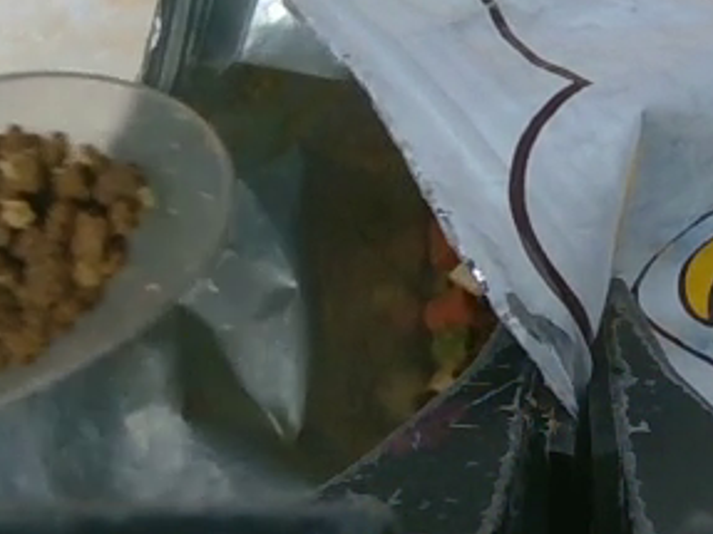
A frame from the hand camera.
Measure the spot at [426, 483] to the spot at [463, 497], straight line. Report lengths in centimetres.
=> ~0.5 cm
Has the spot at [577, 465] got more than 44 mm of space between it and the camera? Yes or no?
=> yes
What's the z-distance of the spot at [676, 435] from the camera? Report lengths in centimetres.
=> ~8.8 cm
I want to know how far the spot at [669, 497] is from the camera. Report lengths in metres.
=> ~0.075 m
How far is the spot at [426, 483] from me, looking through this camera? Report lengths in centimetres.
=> ~8.2 cm
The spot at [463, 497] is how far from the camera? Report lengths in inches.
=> ~3.1 in
